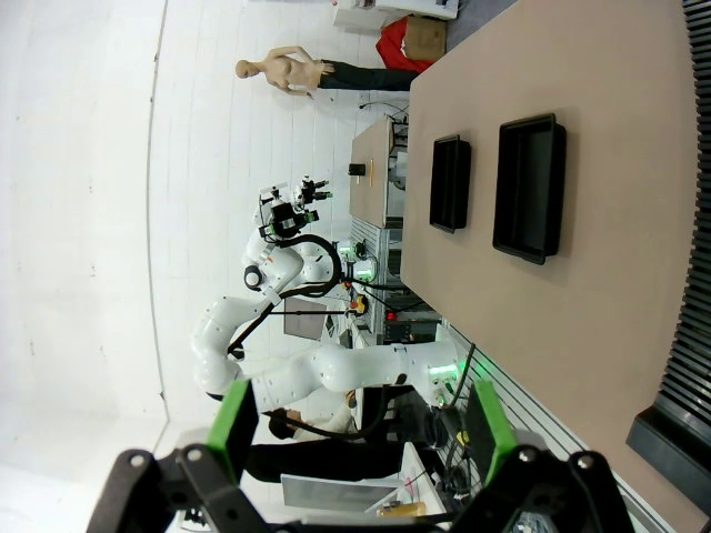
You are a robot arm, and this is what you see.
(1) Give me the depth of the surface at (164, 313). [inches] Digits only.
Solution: 125.7
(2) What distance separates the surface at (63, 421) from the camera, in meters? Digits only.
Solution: 2.658
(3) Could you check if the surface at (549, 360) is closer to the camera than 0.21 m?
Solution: no
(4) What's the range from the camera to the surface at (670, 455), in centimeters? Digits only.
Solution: 22.4
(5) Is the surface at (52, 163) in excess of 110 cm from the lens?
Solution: yes
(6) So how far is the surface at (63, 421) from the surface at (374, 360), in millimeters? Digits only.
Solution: 3263
